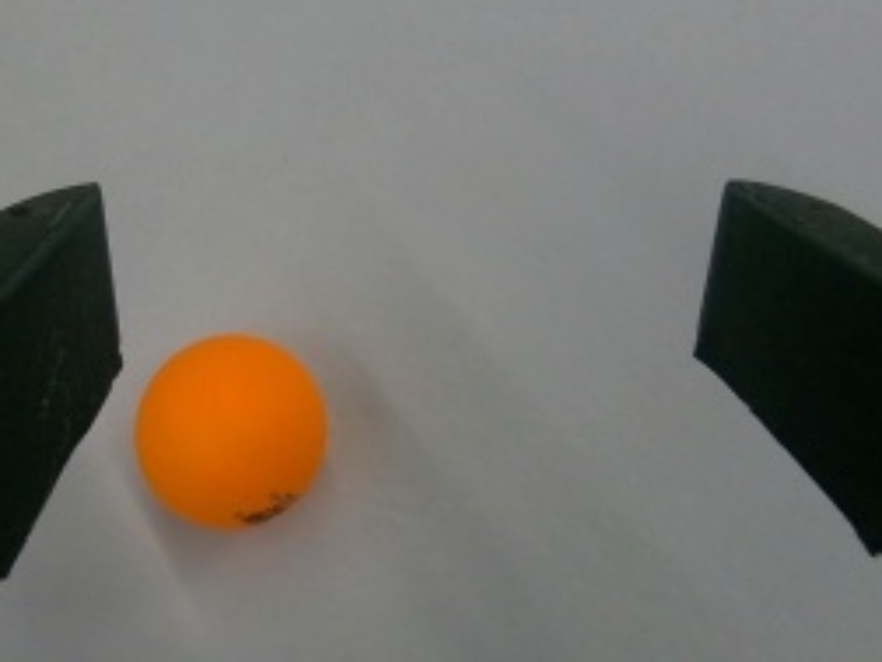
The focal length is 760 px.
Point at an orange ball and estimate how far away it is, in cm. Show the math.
Location: (232, 432)
Endpoints: (134, 430), (327, 430)
Size in pixels = 327 - 134 = 193 px
True size ≈ 3.9 cm
Distance = focal length * true size / size in pixels = 760 * 3.9 / 193 = 15.4 cm
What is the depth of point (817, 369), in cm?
8.4
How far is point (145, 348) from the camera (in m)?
0.19
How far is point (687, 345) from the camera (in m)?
0.19
